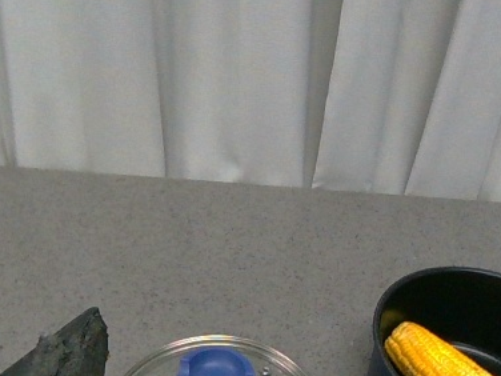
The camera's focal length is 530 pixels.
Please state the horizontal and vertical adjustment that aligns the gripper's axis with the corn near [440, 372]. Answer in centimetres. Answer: Go 11.0 centimetres to the right and 21.5 centimetres down.
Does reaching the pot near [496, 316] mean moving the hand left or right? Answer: Right.
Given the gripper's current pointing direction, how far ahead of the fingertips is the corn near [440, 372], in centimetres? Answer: Around 20.4 centimetres to go.
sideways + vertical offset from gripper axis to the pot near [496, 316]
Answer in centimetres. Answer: In gripper coordinates, pointing the fingers straight at the pot near [496, 316] calls for a shift of 17.7 centimetres to the right and 21.9 centimetres down.
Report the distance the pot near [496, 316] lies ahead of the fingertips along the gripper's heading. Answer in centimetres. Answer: Estimated 27.2 centimetres.
